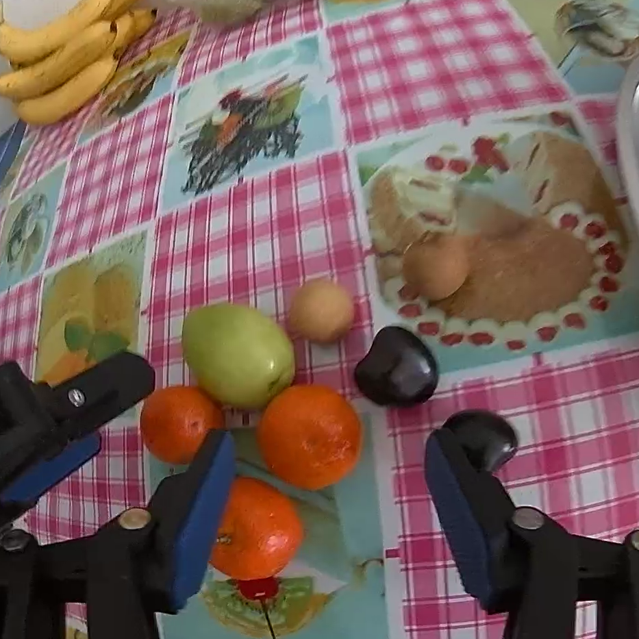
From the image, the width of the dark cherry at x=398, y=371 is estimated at 2.7cm.
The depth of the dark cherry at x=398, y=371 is 14.0cm.
